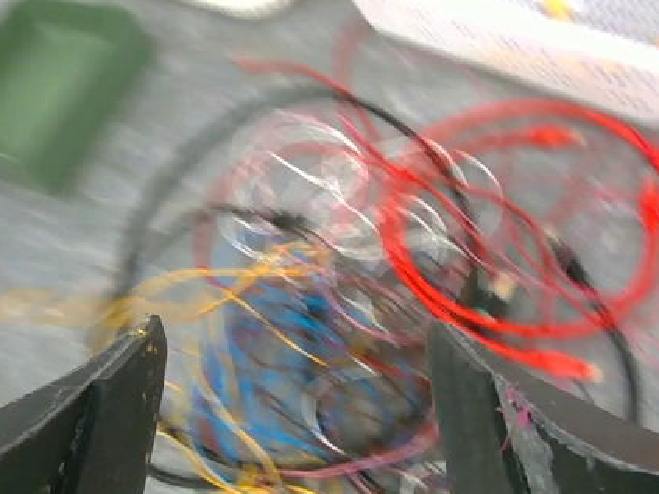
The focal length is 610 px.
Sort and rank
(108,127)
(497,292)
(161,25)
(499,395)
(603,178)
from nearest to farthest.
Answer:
(499,395) → (497,292) → (603,178) → (108,127) → (161,25)

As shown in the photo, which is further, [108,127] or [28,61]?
[28,61]

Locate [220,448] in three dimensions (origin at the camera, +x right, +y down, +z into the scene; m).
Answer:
(-0.077, 0.142, 0.426)

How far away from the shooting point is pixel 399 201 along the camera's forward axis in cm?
48.2

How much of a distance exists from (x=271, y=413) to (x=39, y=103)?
447 mm

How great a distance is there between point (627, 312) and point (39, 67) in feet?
2.104

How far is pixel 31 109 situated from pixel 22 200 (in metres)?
0.120

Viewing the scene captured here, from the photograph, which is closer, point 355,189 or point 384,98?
point 355,189

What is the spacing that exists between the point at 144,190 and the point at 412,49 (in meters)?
0.278

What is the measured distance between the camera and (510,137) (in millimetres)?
490

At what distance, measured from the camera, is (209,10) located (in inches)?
25.85

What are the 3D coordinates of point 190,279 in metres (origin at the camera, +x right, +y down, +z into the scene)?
(-0.115, 0.027, 0.499)

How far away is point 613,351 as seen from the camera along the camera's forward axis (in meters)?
0.399

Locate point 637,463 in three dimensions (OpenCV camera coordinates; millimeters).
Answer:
(33, 23, 66)

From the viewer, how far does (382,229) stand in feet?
1.551

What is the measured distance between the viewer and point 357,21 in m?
0.595

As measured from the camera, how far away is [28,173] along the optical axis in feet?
1.760

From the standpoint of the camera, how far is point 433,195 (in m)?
0.479

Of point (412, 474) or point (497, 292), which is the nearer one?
point (412, 474)

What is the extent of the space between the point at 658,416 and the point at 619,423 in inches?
13.42

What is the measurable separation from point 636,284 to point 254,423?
27.8cm

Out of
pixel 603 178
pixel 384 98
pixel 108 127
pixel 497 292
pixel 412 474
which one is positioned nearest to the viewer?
pixel 412 474

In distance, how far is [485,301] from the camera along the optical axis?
0.424m
